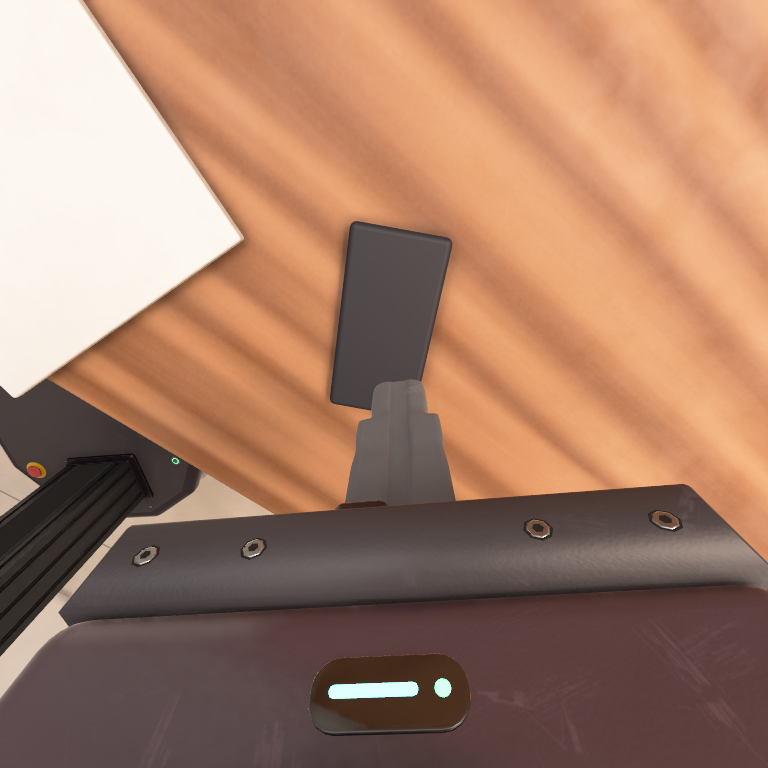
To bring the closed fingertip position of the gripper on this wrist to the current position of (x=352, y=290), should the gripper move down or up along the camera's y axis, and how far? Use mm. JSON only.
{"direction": "up", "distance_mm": 64}

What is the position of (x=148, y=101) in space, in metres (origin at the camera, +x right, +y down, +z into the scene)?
(-0.123, -0.147, 0.202)

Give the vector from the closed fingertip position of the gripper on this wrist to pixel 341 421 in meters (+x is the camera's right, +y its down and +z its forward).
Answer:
(-0.038, 0.020, 0.120)

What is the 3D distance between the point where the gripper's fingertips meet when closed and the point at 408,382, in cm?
1.2

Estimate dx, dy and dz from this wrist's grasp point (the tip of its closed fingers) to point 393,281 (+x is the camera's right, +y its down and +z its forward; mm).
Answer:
(-1, -68, 67)

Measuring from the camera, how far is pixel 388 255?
0.224 metres

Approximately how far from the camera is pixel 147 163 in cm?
21.2

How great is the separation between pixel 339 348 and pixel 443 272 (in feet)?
0.263

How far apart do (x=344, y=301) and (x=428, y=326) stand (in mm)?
54

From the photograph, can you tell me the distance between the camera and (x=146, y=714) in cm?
4.8

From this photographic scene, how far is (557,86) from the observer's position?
19.3 cm

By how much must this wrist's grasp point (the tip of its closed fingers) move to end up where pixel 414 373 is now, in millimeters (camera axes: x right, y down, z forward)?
(13, -14, 91)

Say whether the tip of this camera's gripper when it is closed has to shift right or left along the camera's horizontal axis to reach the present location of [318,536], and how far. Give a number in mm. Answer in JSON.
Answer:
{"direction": "left", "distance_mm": 19}

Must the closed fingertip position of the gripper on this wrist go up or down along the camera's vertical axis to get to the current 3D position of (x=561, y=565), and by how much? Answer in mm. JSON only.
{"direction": "down", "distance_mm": 20}

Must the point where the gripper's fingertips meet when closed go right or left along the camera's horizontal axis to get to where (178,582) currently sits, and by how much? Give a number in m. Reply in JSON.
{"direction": "left", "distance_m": 0.042}

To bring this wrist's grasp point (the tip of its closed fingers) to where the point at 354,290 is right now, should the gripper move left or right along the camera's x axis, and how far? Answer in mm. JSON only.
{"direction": "left", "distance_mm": 25}

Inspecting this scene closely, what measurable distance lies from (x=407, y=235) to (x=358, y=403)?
0.370 feet

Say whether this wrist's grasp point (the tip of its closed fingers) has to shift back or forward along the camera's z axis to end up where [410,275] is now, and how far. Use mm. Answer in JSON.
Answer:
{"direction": "forward", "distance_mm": 65}

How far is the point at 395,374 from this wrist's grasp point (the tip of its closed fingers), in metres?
0.093

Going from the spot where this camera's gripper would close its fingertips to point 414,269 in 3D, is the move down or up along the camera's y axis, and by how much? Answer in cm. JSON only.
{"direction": "up", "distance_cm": 7.4}
